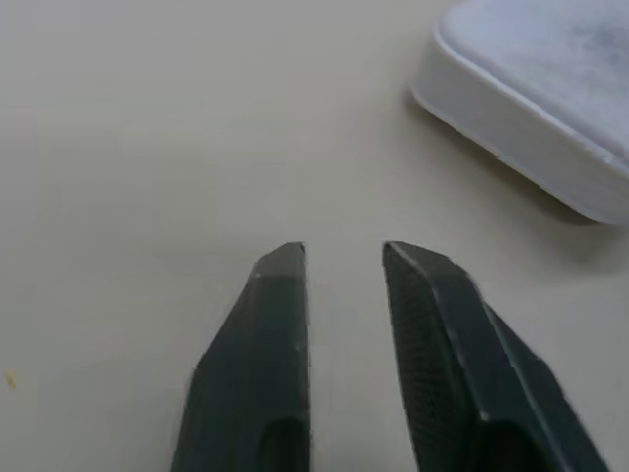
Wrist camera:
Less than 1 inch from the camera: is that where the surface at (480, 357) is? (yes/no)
no
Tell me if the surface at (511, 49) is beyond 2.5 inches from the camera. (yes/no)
yes
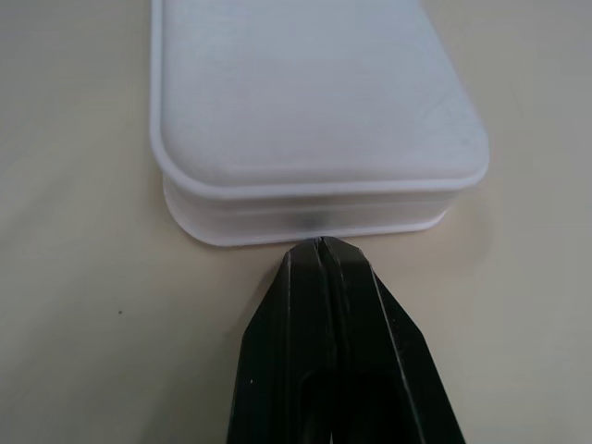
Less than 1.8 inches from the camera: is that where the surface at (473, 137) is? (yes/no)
no
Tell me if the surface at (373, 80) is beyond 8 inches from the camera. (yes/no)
no
